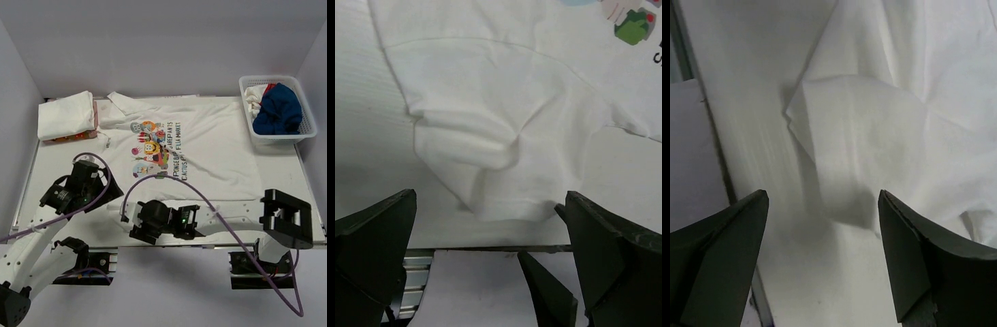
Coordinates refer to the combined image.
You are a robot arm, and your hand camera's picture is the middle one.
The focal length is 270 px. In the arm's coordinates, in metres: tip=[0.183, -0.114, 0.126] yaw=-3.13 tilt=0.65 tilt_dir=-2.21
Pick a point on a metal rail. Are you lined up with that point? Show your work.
Metal rail: at (412, 282)
Going straight down, the gripper lands at: (442, 142)
Offset right in the image ≈ -0.045 m
Offset up in the image ≈ -0.161 m
Image right, in the arm's axes = (cos(yaw), sin(yaw)) = (cos(-3.13), sin(-3.13)) = (-1.000, -0.012)
Image up, in the arm's axes = (-sin(yaw), cos(yaw)) = (0.012, -1.000)
Move = offset right × image right + offset up × image up = -0.045 × (-1.000, -0.012) + (-0.161) × (0.012, -1.000) = (0.043, 0.162) m
New position = tip + move = (0.183, -0.114) + (0.043, 0.162) = (0.226, 0.048) m
Length of the move = √(0.043² + 0.162²) = 0.168 m
Lined up (within 0.02 m)? 0.168 ≥ 0.02, so no
